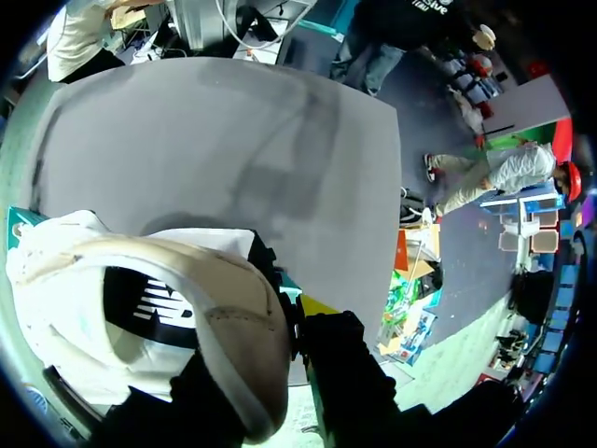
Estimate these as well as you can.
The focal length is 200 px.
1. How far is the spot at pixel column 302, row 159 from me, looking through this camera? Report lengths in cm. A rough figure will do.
Around 49 centimeters.
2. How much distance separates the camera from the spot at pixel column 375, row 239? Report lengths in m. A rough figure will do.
Around 0.53 meters.
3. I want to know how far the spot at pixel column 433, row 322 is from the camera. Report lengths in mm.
Around 1181 millimeters.
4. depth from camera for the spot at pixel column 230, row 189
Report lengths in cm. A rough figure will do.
Around 44 centimeters.
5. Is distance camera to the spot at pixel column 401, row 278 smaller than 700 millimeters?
No.
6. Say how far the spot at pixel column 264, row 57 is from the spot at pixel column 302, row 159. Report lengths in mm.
Around 658 millimeters.
